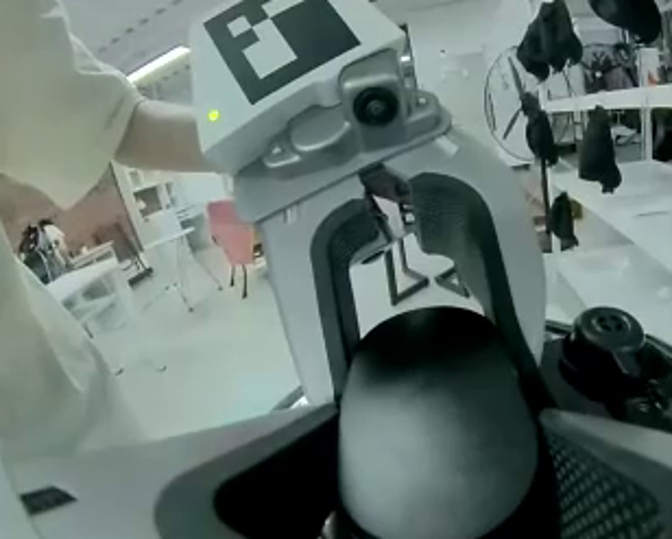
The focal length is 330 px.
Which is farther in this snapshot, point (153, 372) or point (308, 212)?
point (153, 372)

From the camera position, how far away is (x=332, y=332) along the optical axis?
0.421ft

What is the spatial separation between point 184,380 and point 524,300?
2.353 m

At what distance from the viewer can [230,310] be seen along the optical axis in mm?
2868

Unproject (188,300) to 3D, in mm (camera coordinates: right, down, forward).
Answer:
(-1491, 308, 3408)

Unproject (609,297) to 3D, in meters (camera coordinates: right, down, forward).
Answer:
(1.159, 0.141, 1.095)

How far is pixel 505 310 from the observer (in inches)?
4.24

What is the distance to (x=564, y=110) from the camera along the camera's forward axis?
3.360ft

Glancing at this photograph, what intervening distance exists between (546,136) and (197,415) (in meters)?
2.267

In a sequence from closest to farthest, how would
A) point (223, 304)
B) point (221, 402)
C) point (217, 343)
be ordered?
point (221, 402)
point (217, 343)
point (223, 304)

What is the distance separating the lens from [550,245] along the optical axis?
2.003m

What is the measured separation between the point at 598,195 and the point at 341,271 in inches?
50.06

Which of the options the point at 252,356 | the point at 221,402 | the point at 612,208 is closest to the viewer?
the point at 612,208

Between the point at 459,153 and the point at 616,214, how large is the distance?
3.429 feet

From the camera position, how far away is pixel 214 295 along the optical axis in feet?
10.875

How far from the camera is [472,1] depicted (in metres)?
3.310

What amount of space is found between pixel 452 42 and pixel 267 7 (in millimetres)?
4692

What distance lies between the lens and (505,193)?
11.9 cm

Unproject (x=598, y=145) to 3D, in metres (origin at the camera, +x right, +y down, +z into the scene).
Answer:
(0.750, -0.375, 0.721)

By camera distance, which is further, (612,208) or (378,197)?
(612,208)

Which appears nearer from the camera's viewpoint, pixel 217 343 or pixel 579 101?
pixel 579 101

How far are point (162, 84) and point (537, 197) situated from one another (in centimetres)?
577.0

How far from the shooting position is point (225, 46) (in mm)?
127
